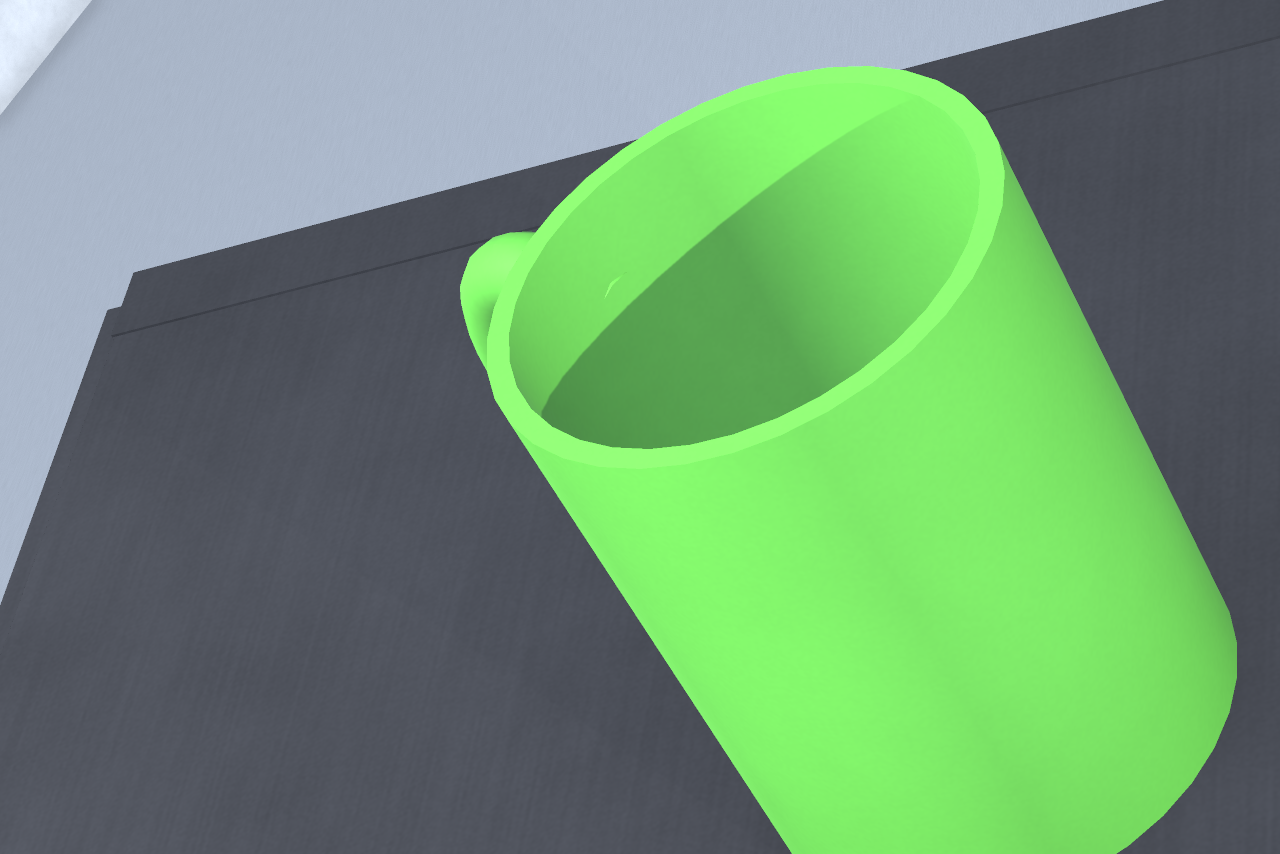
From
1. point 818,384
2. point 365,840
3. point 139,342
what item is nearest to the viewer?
point 818,384

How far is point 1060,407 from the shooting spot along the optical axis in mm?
399

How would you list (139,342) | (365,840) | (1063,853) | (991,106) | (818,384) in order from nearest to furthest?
(1063,853) → (818,384) → (365,840) → (991,106) → (139,342)

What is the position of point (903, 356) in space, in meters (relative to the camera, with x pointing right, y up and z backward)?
(0.029, 0.008, -0.378)

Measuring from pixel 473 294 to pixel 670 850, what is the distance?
0.08 meters

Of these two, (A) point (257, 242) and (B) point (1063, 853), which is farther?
(A) point (257, 242)

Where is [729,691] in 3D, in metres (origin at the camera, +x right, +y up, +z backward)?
(0.011, -0.032, -0.414)

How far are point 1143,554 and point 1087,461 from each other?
1.9 centimetres

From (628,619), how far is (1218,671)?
0.10 metres

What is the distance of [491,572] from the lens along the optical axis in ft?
1.71

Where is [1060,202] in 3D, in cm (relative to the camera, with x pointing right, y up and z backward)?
(6.4, 3.4, -52.3)

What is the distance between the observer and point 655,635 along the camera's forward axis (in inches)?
16.49

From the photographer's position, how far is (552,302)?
0.42 metres

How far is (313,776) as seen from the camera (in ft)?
1.66

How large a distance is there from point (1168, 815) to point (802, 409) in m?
0.09

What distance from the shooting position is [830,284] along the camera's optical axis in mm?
445

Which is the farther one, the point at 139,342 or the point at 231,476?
the point at 139,342

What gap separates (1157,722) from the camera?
0.42m

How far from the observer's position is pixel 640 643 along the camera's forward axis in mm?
494

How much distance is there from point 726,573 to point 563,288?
0.165ft

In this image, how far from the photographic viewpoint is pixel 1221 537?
45.9cm
